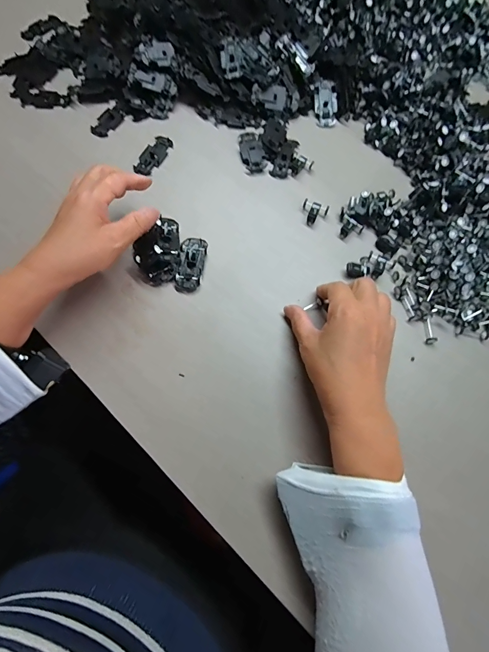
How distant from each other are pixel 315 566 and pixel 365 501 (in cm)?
6.7

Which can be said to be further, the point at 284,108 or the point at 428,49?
the point at 428,49

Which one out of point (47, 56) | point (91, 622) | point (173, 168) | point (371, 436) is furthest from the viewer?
point (47, 56)

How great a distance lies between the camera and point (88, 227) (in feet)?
0.962

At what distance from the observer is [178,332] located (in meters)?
0.346

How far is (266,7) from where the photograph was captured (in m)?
0.480

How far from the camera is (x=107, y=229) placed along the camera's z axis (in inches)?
11.99

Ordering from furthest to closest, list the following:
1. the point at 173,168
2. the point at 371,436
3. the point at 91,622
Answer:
the point at 173,168, the point at 91,622, the point at 371,436

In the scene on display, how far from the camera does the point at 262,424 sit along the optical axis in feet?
1.067

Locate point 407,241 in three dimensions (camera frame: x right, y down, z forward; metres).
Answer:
(0.192, -0.099, 0.387)

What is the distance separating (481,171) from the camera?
40.8cm

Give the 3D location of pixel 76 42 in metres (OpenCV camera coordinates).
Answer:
(-0.253, -0.426, 0.492)

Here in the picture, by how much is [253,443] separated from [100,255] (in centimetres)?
22.8

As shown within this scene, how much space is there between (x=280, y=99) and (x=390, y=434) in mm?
443

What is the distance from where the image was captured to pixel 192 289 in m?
0.362

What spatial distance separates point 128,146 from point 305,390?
1.272 ft

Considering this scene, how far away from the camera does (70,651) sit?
0.250 meters

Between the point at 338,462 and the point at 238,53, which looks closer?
the point at 338,462

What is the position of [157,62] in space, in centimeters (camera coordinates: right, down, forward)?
(-11.7, -35.4, 44.1)

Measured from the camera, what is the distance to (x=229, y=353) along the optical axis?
347 mm

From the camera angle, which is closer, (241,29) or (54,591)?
(54,591)

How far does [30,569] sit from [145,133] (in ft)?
1.741

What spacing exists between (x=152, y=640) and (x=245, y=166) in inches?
20.03
